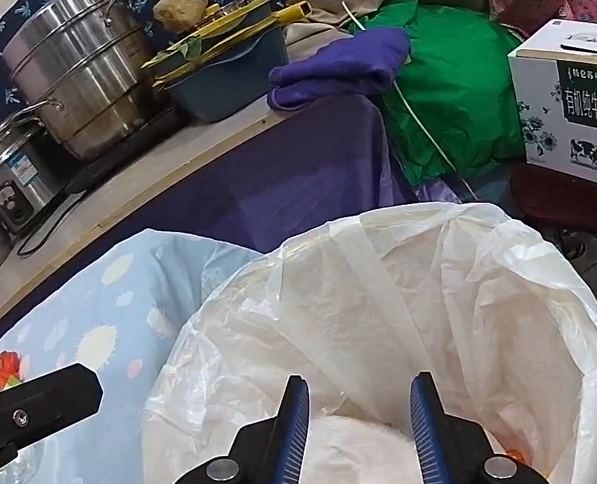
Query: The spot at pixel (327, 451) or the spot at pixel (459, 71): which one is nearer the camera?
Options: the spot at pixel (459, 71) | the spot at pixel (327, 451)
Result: the spot at pixel (327, 451)
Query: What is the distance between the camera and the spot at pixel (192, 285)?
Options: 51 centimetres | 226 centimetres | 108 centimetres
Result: 51 centimetres
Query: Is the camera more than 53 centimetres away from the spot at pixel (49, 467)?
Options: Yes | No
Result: No
